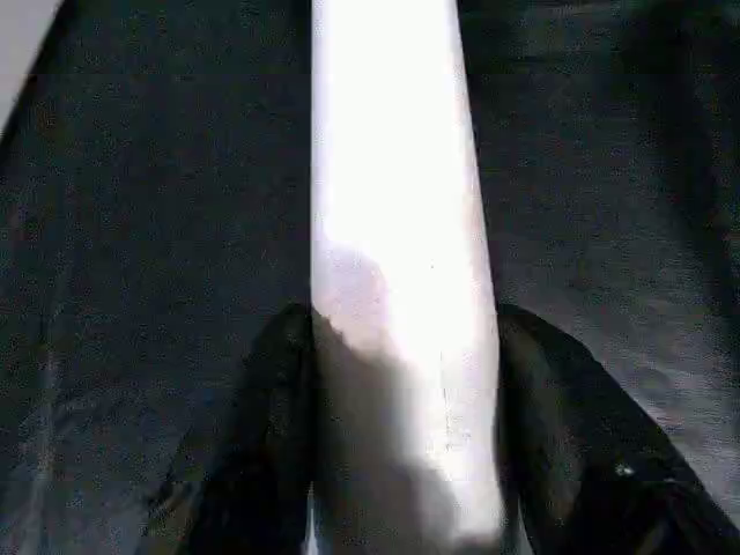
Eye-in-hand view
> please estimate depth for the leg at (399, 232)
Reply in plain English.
The leg at (399, 232) sits 0.088 metres from the camera.
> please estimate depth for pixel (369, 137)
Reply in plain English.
Pixel (369, 137) sits 0.096 metres from the camera.
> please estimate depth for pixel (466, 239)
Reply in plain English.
Pixel (466, 239) sits 0.091 metres from the camera.
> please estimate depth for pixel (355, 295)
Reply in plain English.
Pixel (355, 295) sits 0.087 metres from the camera.
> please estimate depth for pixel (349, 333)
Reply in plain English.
Pixel (349, 333) sits 0.086 metres from the camera.
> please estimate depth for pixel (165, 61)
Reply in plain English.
Pixel (165, 61) sits 0.165 metres from the camera.
